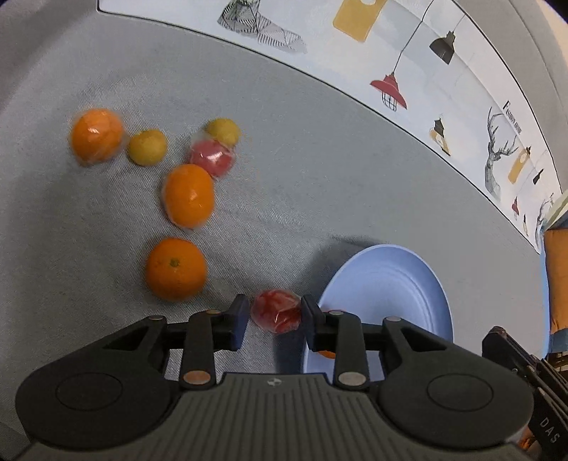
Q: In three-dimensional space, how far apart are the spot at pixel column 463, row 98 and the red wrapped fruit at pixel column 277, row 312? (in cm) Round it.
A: 54 centimetres
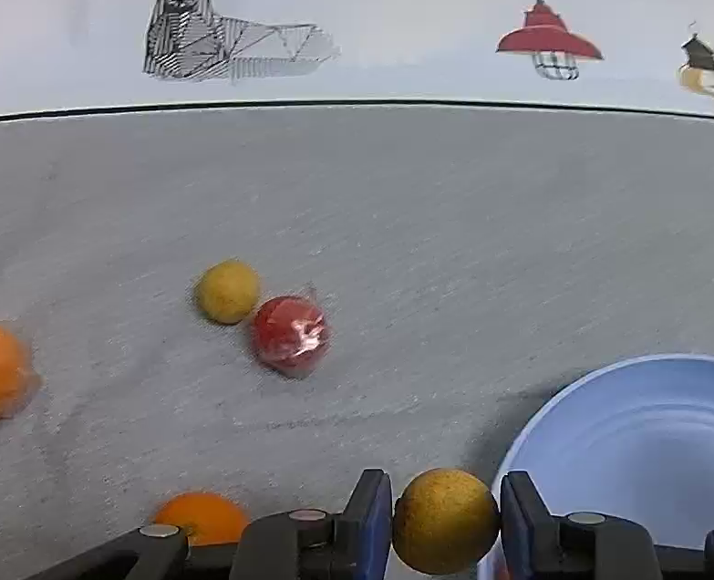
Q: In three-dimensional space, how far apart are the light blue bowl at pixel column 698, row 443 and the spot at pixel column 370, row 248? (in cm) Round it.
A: 18 centimetres
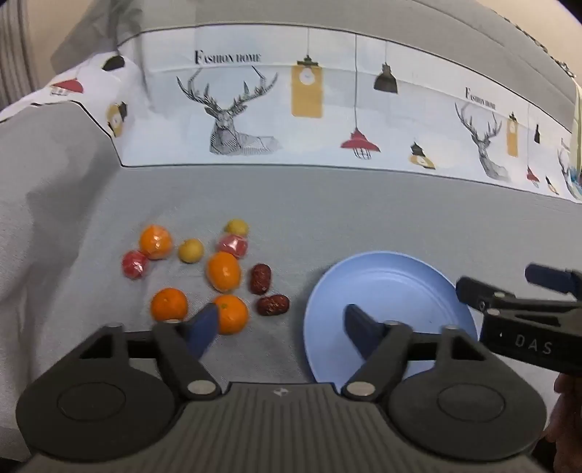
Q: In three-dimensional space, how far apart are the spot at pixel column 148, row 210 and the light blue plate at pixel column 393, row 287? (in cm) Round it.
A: 33 centimetres
